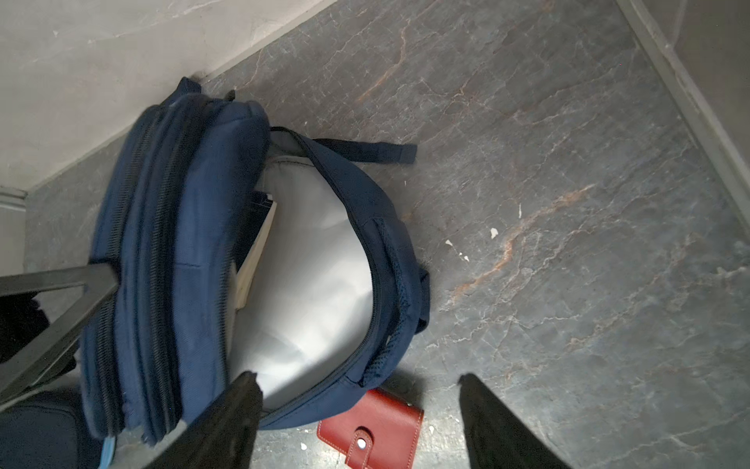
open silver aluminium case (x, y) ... Not in frame
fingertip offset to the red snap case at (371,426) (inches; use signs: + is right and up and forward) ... [0.3, -7.8, 3.8]
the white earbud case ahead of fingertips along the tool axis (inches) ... Not found
